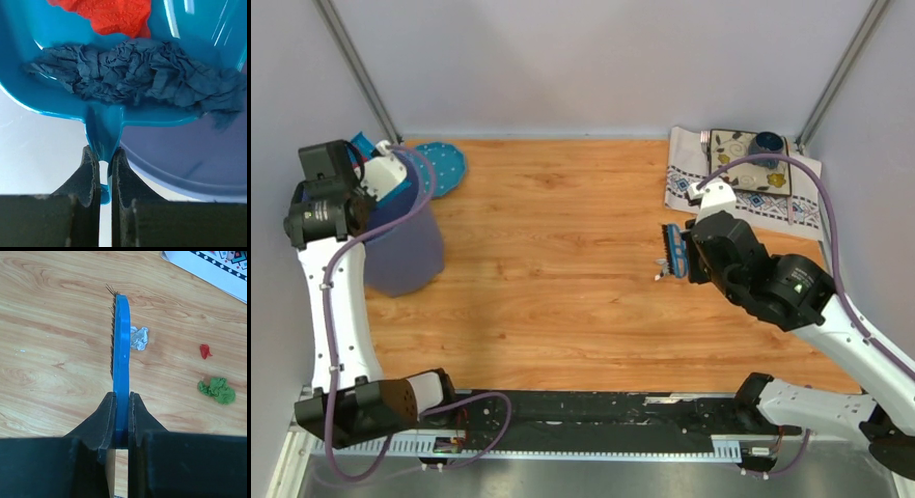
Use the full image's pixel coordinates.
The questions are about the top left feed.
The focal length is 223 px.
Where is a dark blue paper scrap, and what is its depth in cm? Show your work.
Location: (139, 72)
Opposite edges: (128, 105), (142, 38)
Size in the image = sqrt((142 - 128)**2 + (105 - 38)**2) = 68 px
Real size ~ 3.6 cm
Distance = focal length * real size / size in the image = 223 * 3.6 / 68 = 11.8 cm
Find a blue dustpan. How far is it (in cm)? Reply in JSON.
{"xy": [42, 98], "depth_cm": 12.0}
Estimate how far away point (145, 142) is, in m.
0.213
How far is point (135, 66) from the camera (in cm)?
11.8
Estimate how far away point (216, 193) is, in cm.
14.6
